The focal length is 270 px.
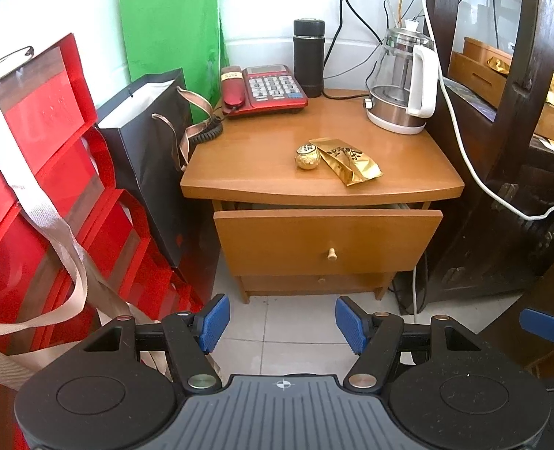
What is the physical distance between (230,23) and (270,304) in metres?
0.778

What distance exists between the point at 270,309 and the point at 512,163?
2.241 feet

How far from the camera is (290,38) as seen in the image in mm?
588

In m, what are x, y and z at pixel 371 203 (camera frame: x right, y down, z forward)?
(0.141, -0.033, 0.390)

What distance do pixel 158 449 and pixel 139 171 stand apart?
1.171ft

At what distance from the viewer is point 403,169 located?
0.406 metres

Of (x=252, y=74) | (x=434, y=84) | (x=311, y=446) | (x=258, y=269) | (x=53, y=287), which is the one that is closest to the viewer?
(x=311, y=446)

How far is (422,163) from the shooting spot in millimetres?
418

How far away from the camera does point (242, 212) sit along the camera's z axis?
0.393 meters

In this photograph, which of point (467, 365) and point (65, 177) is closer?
point (467, 365)

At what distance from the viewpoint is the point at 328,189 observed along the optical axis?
382 millimetres

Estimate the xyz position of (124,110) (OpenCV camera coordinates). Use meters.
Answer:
(-0.261, -0.198, 0.385)

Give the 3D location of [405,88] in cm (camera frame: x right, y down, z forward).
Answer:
(24.6, -26.7, 43.9)

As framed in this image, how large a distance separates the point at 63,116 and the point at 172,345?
27.1cm

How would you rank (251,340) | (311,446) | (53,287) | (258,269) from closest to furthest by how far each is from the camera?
(311,446) < (53,287) < (258,269) < (251,340)

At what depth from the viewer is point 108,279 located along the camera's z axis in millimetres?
306

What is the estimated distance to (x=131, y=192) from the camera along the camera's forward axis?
13.55 inches

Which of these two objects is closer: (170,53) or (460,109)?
(460,109)

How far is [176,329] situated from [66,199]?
0.268 meters

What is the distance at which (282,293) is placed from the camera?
76.2 cm

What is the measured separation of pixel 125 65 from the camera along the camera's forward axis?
1.964 feet

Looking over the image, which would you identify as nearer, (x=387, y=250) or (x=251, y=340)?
(x=387, y=250)

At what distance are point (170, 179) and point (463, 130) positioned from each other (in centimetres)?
51.7
